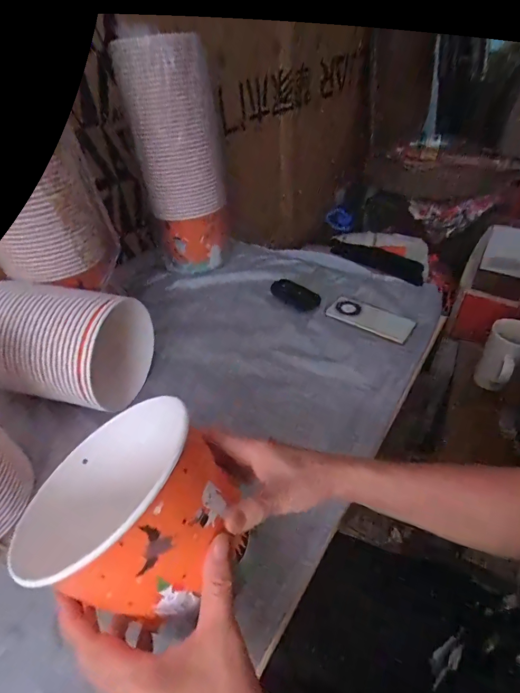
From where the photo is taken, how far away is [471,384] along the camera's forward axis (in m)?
0.834

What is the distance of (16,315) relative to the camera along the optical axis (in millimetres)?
503

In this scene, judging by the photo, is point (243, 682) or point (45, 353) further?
point (45, 353)

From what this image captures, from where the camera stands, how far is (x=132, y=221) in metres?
0.805

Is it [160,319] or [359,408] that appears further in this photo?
[160,319]

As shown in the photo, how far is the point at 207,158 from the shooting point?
2.245ft

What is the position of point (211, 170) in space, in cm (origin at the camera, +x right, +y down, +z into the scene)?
(-9.3, -34.2, 71.0)

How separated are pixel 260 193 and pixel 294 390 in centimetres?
89.1

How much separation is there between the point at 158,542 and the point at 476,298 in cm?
110.3

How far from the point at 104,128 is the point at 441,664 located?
93.6cm

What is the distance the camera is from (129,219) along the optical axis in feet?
2.608

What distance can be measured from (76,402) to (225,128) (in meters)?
0.881

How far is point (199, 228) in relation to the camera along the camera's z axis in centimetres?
77.4

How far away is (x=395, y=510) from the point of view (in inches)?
14.01

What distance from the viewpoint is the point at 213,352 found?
2.112ft

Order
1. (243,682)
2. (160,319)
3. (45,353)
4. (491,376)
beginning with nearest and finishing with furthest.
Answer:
(243,682) < (45,353) < (160,319) < (491,376)

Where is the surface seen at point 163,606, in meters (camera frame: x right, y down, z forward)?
(-0.069, 0.187, 0.263)

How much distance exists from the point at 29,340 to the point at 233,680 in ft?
1.531

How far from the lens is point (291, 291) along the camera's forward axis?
0.763m

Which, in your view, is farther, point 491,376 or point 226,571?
point 491,376

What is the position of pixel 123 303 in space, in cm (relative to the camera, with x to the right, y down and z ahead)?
(-19.5, -6.1, 52.5)

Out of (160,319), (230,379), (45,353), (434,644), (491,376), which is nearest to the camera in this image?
(434,644)

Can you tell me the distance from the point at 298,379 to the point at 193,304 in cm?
29.2
